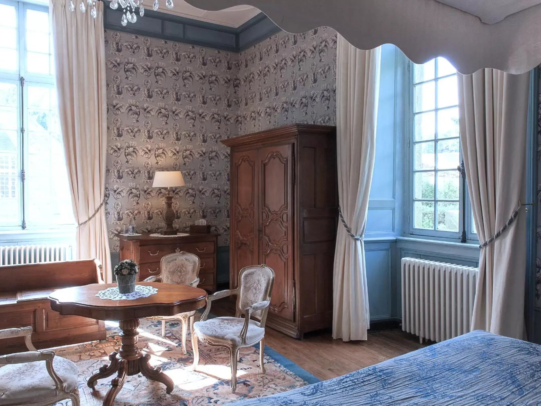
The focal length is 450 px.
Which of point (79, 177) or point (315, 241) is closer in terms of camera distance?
point (315, 241)

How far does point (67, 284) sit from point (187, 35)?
3.65m

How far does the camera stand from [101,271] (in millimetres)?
4864

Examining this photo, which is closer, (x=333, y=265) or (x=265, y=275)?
(x=265, y=275)

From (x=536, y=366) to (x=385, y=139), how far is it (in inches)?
115

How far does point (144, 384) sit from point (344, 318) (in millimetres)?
1913

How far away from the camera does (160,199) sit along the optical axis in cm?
598

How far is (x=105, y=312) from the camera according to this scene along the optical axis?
9.36ft

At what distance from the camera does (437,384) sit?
1748 millimetres

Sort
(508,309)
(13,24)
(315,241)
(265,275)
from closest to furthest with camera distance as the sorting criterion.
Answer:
1. (508,309)
2. (265,275)
3. (315,241)
4. (13,24)

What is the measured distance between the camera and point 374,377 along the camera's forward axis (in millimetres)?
1811

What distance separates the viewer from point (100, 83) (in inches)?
214

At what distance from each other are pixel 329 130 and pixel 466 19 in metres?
2.82

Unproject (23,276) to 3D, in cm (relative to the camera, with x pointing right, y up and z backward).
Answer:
(-236, -71, -423)

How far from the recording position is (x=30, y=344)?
106 inches

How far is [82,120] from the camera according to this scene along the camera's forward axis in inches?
210

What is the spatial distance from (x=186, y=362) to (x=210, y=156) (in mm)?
3331

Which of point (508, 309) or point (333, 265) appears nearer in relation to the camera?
point (508, 309)

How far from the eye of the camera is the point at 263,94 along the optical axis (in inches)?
236

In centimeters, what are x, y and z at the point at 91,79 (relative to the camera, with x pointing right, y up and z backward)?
(-217, 150, -537)

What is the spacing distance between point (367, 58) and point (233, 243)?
2.50 m

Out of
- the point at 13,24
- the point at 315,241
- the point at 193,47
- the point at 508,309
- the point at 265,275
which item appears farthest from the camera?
the point at 193,47

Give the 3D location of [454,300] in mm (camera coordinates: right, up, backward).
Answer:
(1549, -818, -3794)
